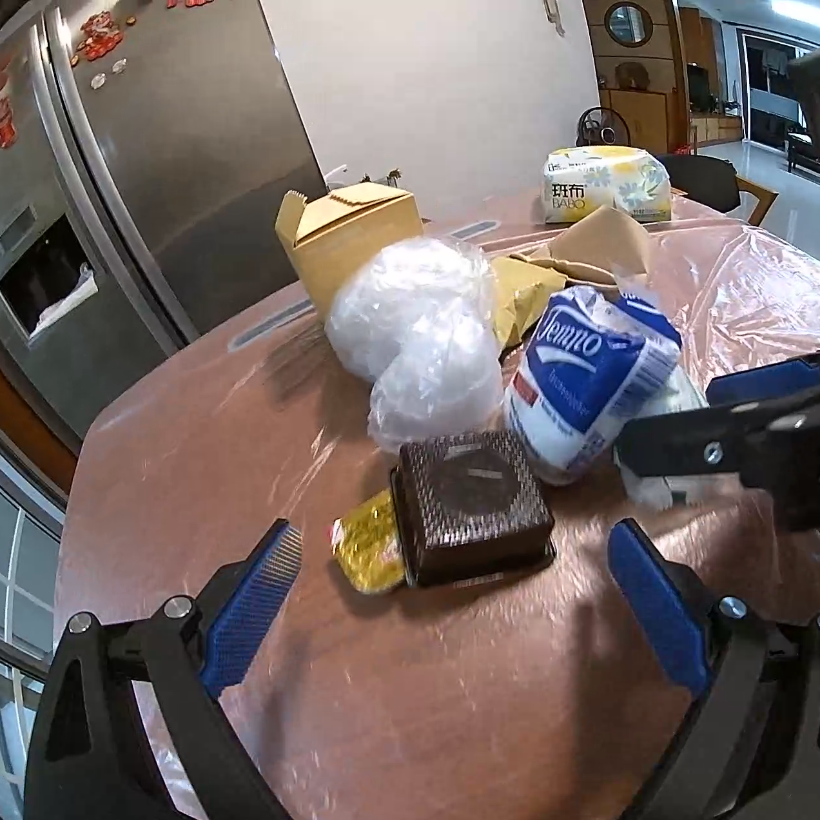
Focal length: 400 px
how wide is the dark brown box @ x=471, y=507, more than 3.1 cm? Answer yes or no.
Yes.
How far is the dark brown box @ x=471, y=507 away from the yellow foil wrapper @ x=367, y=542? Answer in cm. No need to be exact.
4 cm.
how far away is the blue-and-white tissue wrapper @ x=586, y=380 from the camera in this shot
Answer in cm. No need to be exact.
13 cm.
